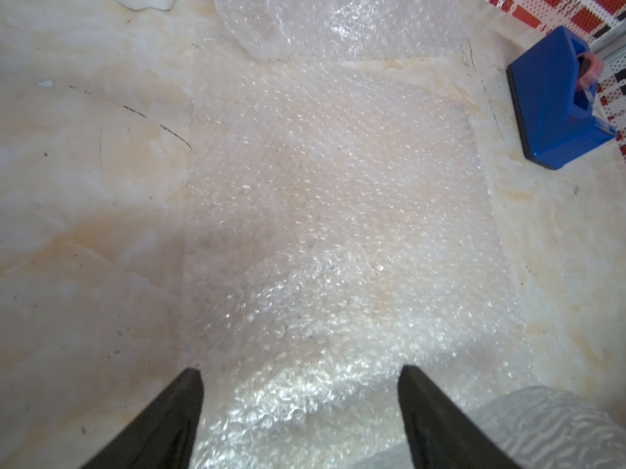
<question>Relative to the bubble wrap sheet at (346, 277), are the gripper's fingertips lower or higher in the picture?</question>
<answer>lower</answer>
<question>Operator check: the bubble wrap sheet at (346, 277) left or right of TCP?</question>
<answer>right</answer>
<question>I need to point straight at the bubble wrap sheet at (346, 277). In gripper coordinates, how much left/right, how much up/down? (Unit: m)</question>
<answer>0.036 meters to the right and 0.029 meters down</answer>
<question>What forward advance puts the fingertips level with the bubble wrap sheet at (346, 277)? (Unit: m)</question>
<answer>0.098 meters</answer>
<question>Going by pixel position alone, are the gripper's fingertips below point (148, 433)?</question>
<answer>no</answer>
